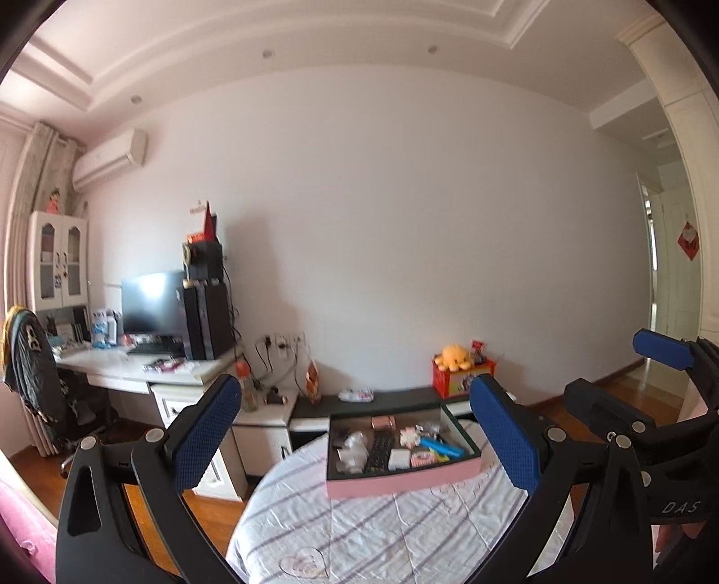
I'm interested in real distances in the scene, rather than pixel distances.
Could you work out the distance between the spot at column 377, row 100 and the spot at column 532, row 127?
123.8 centimeters
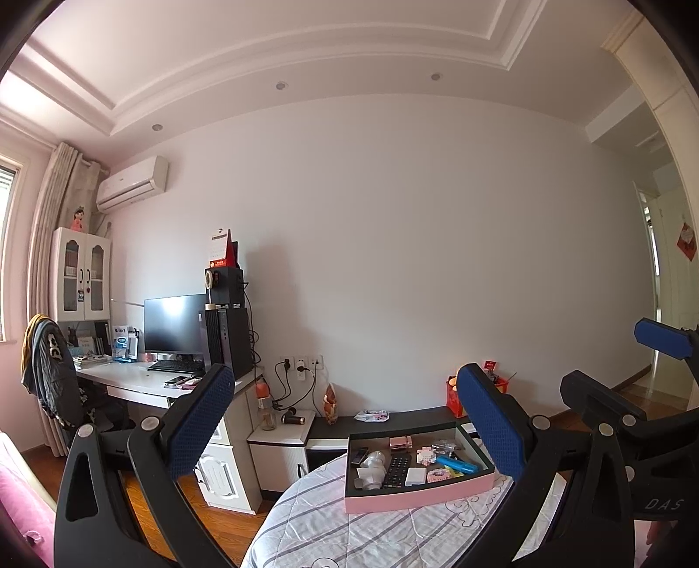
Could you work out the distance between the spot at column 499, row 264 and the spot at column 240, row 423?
172.3 centimeters
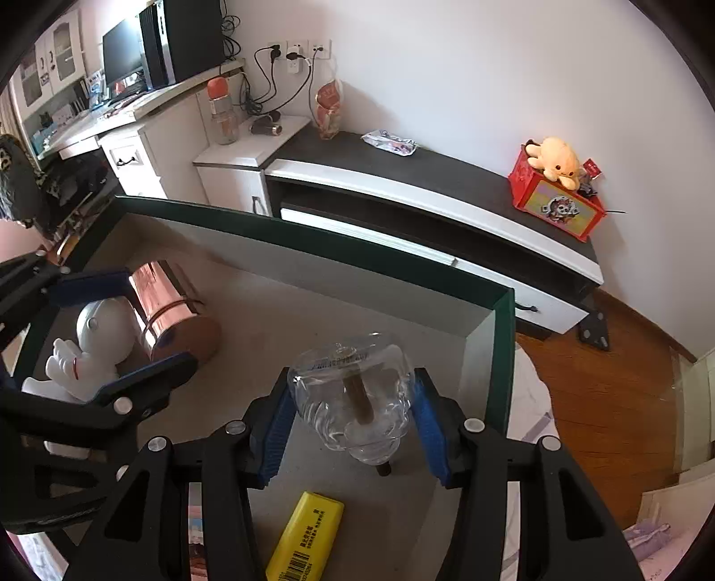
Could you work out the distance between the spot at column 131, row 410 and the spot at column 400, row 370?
10.2 centimeters
